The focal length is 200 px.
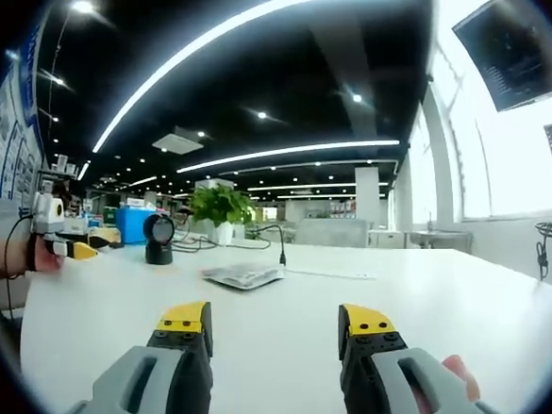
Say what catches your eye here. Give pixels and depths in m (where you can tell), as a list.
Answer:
- black cable (282, 258)
- flat clear-wrapped sheet packet (242, 276)
- potted plant (220, 208): 0.952 m
- stand (158, 239): 0.462 m
- blue bin (136, 223): 0.674 m
- white table (423, 307): 0.218 m

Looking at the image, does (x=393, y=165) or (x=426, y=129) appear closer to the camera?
(x=426, y=129)

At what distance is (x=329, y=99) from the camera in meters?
2.756

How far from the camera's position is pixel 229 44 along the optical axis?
1.788 m

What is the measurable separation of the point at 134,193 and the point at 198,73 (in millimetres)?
5265

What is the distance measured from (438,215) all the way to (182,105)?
4.229 meters

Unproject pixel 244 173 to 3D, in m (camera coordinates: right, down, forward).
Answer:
(-0.838, -0.914, 5.306)

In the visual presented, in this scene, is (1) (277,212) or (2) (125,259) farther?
(1) (277,212)

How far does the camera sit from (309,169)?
5.110m

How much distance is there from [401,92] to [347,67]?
98.1 centimetres

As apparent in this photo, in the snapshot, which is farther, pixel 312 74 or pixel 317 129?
pixel 317 129

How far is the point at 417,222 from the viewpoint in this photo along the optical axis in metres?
2.959

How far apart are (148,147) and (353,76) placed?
4799 millimetres

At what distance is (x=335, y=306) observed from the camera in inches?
10.87

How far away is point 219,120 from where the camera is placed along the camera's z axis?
345.2 cm

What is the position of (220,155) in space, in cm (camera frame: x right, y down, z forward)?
(-141.8, -132.0, 484.7)

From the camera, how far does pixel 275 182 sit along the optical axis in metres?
5.386

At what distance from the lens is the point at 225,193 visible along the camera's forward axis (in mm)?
947
